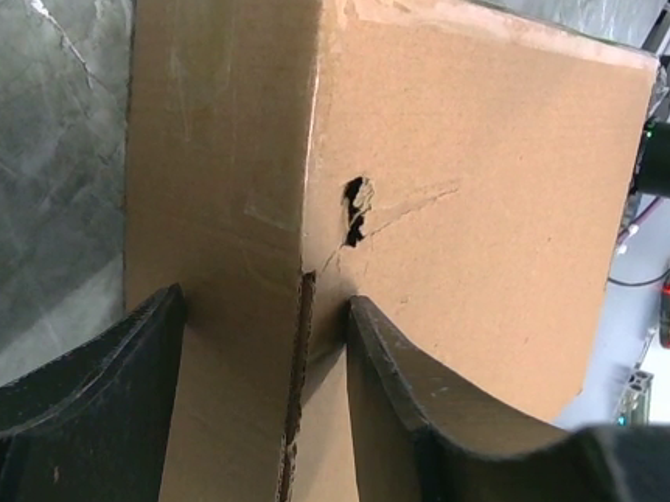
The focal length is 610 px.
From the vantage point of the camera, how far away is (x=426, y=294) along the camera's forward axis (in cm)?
17.7

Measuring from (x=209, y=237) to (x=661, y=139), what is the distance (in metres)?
0.485

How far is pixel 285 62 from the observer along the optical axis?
0.116 meters

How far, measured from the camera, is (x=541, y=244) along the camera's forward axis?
0.798 feet

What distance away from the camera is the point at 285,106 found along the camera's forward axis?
0.118 m

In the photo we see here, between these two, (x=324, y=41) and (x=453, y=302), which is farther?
(x=453, y=302)

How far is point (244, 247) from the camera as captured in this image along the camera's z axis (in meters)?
0.132

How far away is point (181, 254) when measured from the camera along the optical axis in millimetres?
145

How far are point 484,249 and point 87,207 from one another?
0.400ft

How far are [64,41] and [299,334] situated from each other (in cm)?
8.6

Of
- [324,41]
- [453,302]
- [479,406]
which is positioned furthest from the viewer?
[453,302]

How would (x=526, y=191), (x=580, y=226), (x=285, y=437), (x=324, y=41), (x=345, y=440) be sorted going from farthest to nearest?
(x=580, y=226) → (x=526, y=191) → (x=345, y=440) → (x=285, y=437) → (x=324, y=41)

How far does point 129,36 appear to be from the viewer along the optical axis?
0.147 meters

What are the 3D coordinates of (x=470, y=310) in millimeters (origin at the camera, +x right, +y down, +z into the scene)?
(44, 19, 205)

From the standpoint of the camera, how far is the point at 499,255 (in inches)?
8.34

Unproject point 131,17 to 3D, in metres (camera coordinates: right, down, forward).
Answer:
(-0.051, -0.058, 0.146)

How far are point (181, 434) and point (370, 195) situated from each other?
0.260 feet

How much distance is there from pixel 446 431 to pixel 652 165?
0.518 m

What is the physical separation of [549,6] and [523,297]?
0.191 meters

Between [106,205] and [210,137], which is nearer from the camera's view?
[210,137]

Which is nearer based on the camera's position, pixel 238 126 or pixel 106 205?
pixel 238 126

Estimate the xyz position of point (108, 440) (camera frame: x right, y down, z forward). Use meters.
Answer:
(-0.034, 0.028, 0.089)

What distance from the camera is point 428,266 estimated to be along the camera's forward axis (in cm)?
17.3
